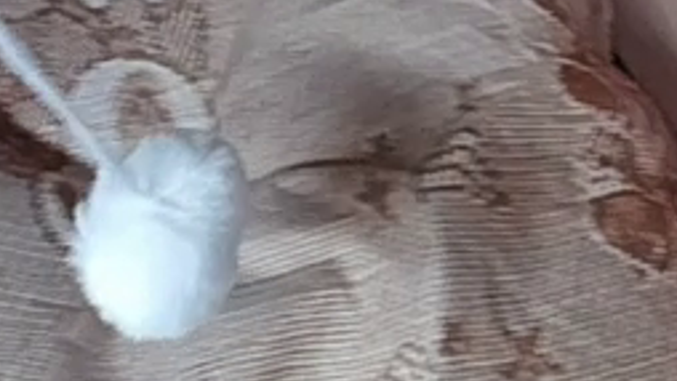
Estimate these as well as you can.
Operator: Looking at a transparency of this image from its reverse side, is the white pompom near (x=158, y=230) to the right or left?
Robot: right
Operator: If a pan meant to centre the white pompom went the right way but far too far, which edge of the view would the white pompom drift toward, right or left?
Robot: right
